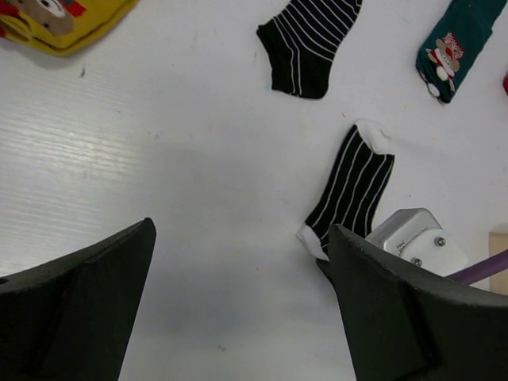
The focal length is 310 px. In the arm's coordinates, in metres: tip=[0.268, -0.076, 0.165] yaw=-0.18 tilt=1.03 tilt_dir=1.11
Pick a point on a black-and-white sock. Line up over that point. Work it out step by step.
Black-and-white sock: at (302, 39)
Going straight down, the gripper lands at: (176, 223)
Gap right in the picture ≈ 0.129 m
Gap up in the picture ≈ 0.206 m
Picture right, in the arm's axes = (cos(yaw), sin(yaw)) = (cos(-0.18), sin(-0.18)) = (0.984, -0.179)
Picture up, in the arm's axes = (-sin(yaw), cos(yaw)) = (0.179, 0.984)
Move = gap right × picture right + gap up × picture up = 0.129 × (0.984, -0.179) + 0.206 × (0.179, 0.984) = (0.164, 0.180) m
Target = tip + move = (0.268, -0.076) + (0.164, 0.180) = (0.432, 0.104) m
Distance to move = √(0.164² + 0.180²) = 0.244 m
Lined up before moving (within 0.02 m)? 0.244 ≥ 0.02, so no
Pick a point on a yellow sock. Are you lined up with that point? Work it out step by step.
Yellow sock: at (55, 27)
Going straight down, the gripper lands at: (176, 223)
Gap right in the picture ≈ -0.104 m
Gap up in the picture ≈ 0.152 m
Picture right, in the arm's axes = (cos(yaw), sin(yaw)) = (cos(-0.18), sin(-0.18)) = (0.984, -0.179)
Picture up, in the arm's axes = (-sin(yaw), cos(yaw)) = (0.179, 0.984)
Move = gap right × picture right + gap up × picture up = -0.104 × (0.984, -0.179) + 0.152 × (0.179, 0.984) = (-0.075, 0.168) m
Target = tip + move = (0.268, -0.076) + (-0.075, 0.168) = (0.193, 0.092) m
Distance to move = √((-0.075)² + 0.168²) = 0.184 m
Lined up (within 0.02 m)? 0.184 ≥ 0.02, so no
